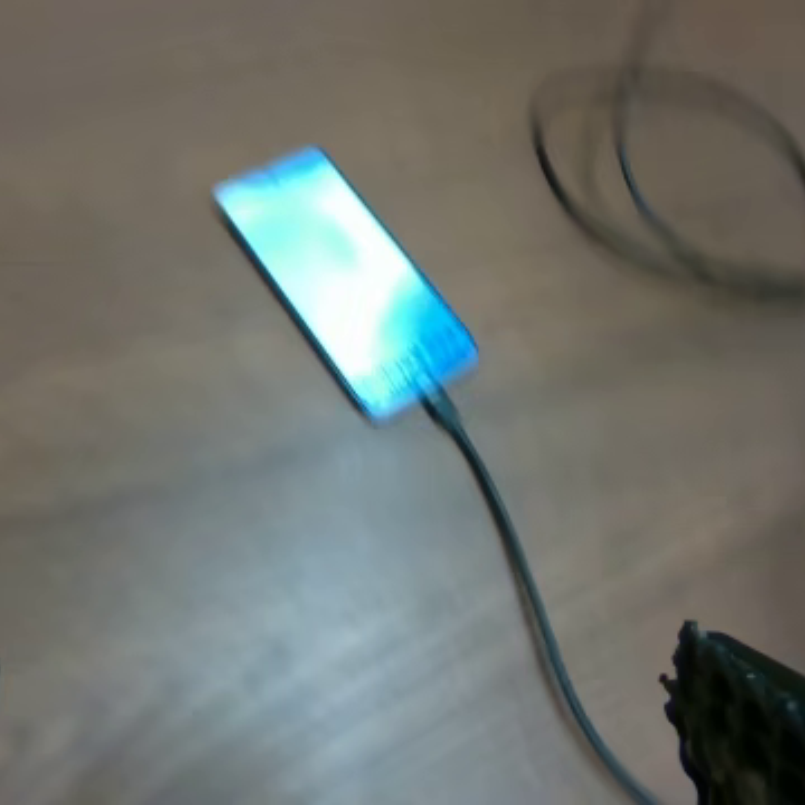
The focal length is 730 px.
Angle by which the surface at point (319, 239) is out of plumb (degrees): 89°
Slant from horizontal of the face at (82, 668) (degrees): 0°
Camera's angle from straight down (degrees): 28°
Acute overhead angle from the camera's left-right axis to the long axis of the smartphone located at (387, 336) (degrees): 55°
